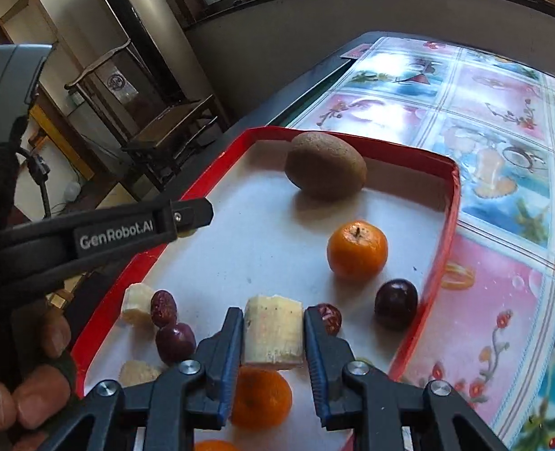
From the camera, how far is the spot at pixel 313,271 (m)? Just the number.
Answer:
0.177
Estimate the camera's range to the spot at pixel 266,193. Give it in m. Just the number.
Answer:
0.238
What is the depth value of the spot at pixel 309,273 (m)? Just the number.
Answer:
0.177
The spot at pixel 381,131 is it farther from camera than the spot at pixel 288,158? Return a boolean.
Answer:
true
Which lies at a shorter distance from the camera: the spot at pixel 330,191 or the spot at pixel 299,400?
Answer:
spot at pixel 299,400
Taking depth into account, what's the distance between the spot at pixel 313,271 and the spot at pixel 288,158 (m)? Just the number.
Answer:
0.086
